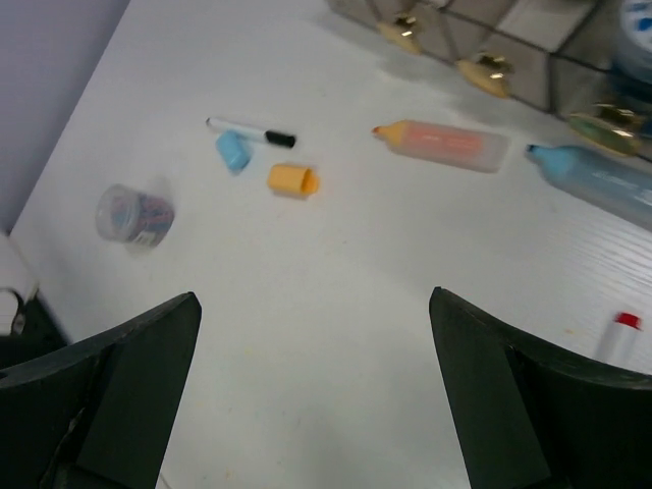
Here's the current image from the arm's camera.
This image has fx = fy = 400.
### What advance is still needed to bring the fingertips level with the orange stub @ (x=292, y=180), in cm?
18.1 centimeters

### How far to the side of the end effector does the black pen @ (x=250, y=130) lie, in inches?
2.7 inches to the left

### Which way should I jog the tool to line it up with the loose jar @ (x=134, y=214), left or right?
left

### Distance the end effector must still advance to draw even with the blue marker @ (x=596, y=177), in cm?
9.7 centimeters

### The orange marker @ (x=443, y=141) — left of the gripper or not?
nope

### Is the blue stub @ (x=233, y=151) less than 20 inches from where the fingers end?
yep

